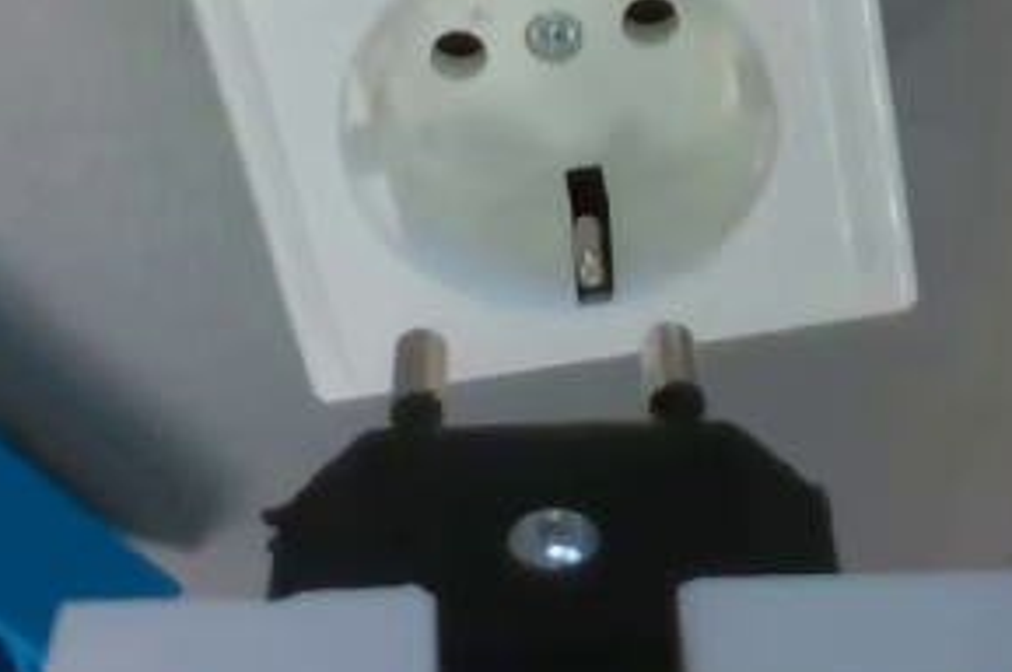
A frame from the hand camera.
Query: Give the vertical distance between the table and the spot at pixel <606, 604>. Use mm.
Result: 130 millimetres.
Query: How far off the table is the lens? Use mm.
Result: 216 millimetres.
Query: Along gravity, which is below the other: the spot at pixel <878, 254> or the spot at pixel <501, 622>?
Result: The spot at pixel <878, 254>.
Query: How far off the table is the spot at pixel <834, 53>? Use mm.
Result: 50 millimetres.
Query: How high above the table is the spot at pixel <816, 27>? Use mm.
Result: 50 millimetres.
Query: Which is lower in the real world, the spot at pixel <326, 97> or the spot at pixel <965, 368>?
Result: The spot at pixel <965, 368>.
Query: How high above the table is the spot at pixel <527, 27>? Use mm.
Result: 33 millimetres.
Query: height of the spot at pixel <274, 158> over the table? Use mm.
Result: 50 millimetres.
